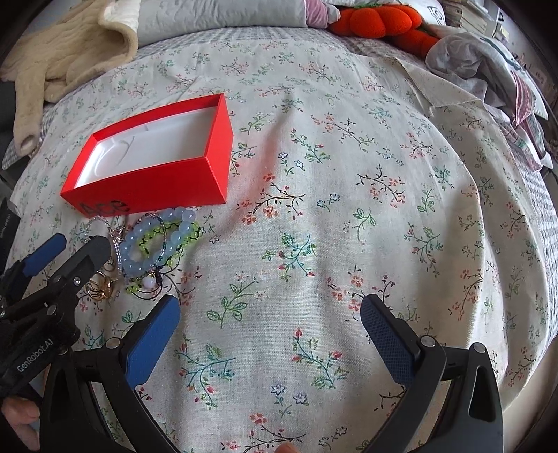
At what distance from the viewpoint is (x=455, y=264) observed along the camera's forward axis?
5.93 inches

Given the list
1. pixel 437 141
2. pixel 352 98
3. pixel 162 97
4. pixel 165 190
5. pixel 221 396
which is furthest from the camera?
pixel 162 97

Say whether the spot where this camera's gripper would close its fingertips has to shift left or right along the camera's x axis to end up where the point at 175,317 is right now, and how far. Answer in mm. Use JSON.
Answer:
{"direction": "left", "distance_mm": 52}

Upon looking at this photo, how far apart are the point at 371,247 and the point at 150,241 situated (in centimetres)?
19.3

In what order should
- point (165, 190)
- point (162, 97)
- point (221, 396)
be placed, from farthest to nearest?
point (162, 97) > point (165, 190) > point (221, 396)

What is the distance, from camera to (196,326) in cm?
13.7

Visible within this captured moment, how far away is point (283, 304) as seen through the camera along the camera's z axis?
14.8cm

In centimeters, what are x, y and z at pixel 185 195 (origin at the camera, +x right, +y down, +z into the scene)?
(-7.3, -3.3, 16.8)

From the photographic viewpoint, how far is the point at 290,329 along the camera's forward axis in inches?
5.50

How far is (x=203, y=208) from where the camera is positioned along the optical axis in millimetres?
185

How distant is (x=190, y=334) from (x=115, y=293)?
86 millimetres

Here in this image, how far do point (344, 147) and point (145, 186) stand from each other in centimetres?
20.4

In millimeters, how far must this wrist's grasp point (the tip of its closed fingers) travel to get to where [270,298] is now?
23

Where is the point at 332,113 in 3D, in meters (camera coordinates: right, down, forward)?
(0.079, -0.162, 0.243)

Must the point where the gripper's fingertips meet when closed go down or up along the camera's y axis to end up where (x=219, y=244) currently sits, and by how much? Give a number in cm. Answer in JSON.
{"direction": "up", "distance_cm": 2.9}

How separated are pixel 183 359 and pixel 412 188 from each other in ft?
0.865

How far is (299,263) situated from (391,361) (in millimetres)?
107

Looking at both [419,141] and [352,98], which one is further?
[352,98]

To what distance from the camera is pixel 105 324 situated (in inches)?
5.43

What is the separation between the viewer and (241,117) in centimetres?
23.8

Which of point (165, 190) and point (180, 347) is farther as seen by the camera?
point (165, 190)

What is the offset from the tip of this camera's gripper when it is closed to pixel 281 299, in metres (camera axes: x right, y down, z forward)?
(0.005, 0.010, 0.021)

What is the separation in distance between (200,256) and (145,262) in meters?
0.049

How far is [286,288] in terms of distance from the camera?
155mm

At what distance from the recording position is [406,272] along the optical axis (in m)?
0.157

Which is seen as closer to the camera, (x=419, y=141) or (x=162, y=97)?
(x=419, y=141)

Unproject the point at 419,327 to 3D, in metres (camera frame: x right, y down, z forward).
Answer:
(0.121, 0.076, 0.134)
